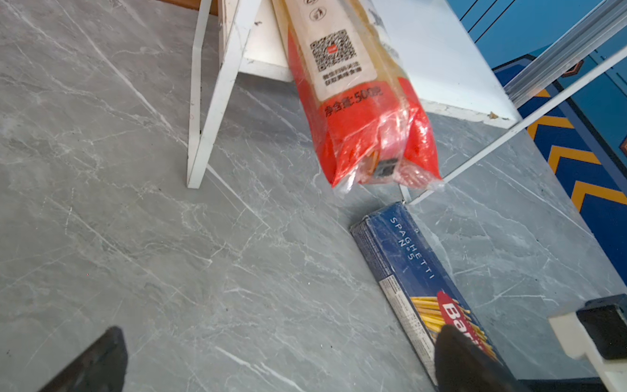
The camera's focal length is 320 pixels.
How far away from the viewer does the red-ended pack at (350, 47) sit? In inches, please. 7.2
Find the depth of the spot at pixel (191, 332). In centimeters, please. 26.1
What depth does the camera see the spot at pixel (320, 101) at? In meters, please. 0.177
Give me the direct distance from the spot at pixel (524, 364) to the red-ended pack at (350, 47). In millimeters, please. 406
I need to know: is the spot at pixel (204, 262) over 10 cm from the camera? yes
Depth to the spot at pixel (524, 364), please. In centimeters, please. 40.8
